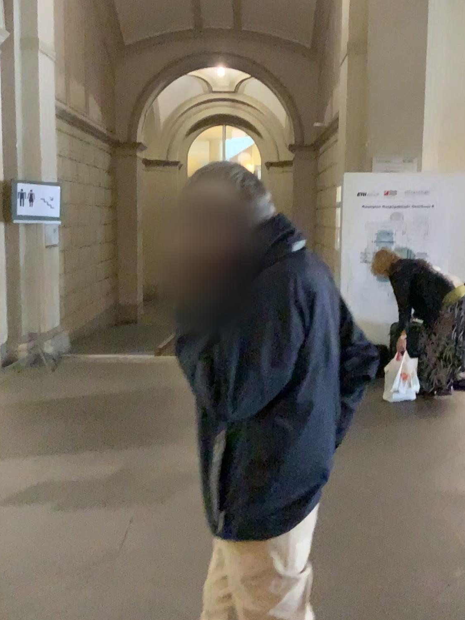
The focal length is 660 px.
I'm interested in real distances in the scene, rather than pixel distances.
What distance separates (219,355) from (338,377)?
0.36 meters

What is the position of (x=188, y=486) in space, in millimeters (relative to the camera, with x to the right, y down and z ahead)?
(-246, 987, 3776)

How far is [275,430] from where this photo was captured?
57.2 inches

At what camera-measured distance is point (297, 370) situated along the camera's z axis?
1427 mm

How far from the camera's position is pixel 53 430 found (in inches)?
185

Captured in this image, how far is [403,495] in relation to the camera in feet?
12.1

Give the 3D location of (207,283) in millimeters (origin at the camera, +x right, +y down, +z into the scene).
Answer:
(-56, -60, 1486)

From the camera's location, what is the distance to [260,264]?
1490 mm

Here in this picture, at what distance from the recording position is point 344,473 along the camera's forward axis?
4029 mm

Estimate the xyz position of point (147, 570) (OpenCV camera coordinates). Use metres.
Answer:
(-0.36, 1.11, 2.90)

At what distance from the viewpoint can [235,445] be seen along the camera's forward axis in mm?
1480

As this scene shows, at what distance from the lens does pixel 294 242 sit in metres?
1.52

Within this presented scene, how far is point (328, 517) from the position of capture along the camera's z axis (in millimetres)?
3410

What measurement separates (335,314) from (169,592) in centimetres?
175

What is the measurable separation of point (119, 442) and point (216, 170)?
3.28m
